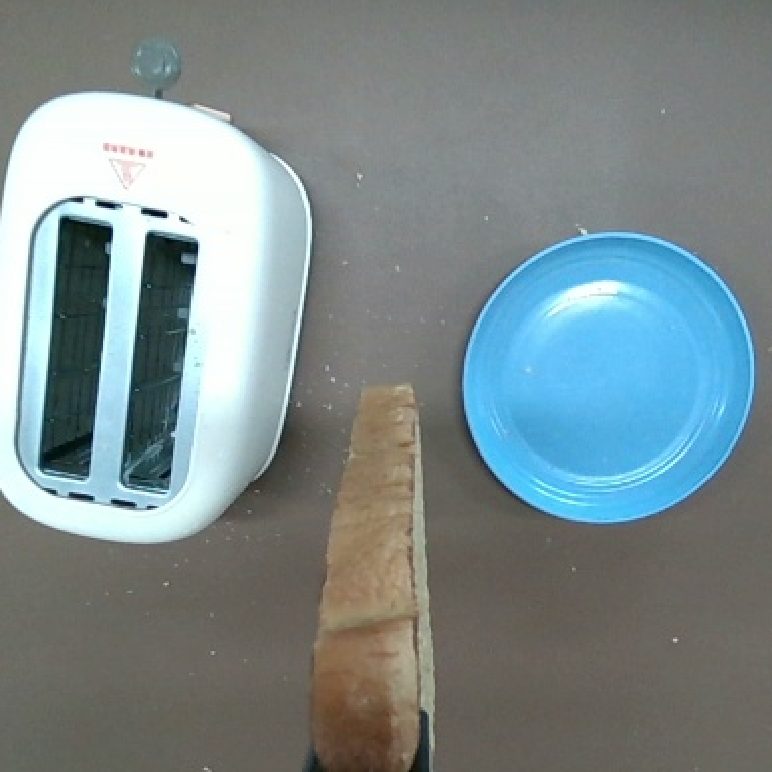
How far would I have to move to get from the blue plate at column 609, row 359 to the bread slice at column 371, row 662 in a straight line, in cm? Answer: Approx. 44.3 centimeters.
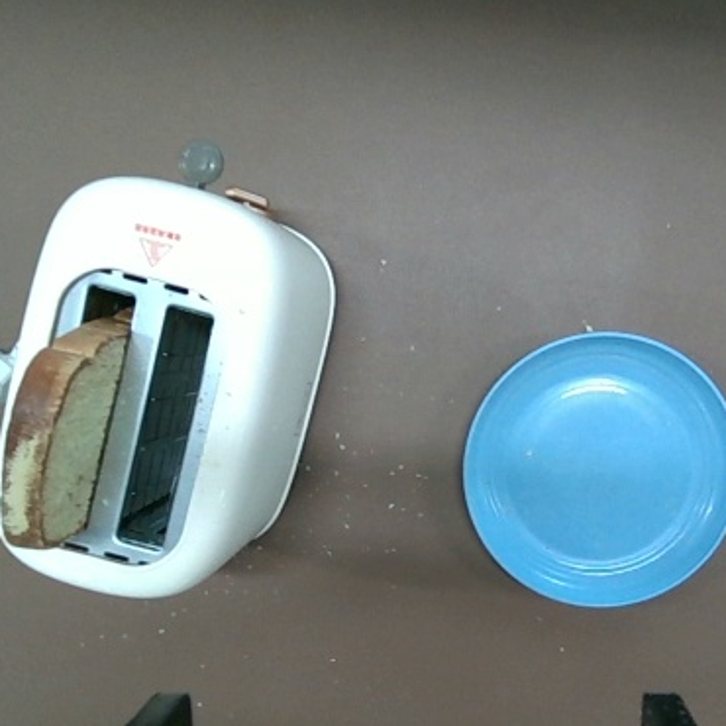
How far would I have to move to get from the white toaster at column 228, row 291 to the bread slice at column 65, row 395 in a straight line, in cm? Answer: Approx. 9.4 centimeters.
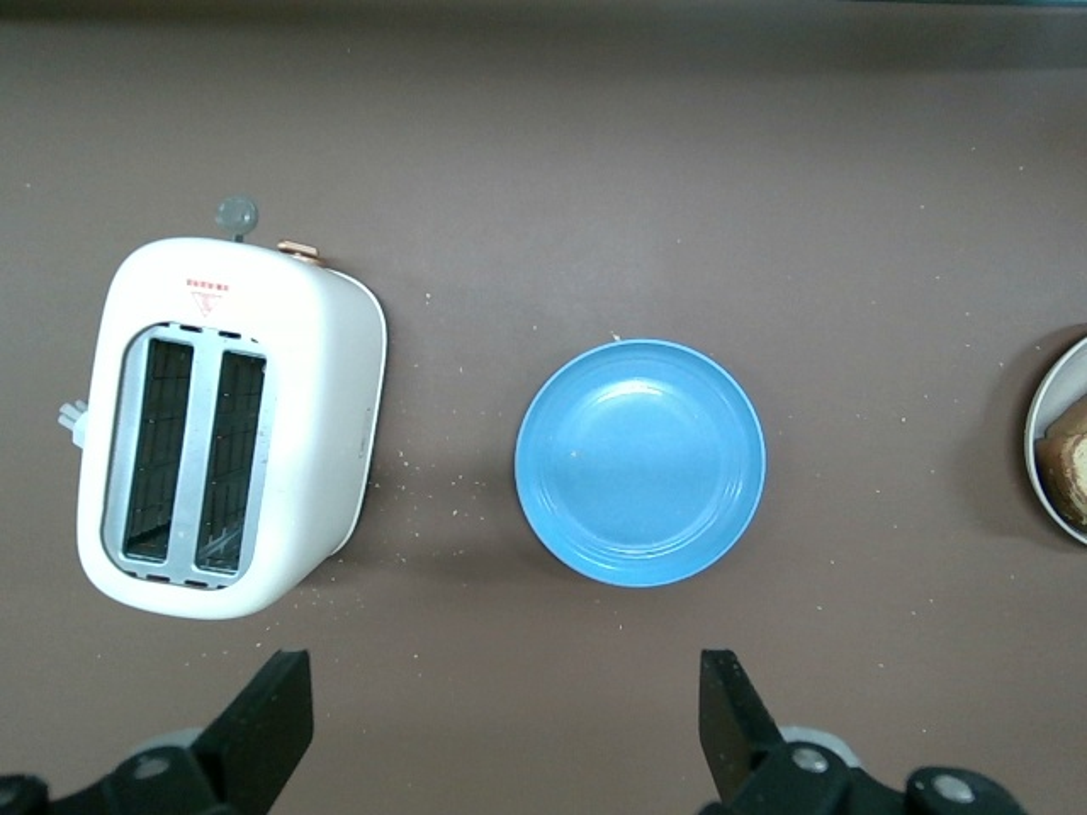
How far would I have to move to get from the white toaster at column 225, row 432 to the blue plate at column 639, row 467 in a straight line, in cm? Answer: Approx. 30.6 centimeters.
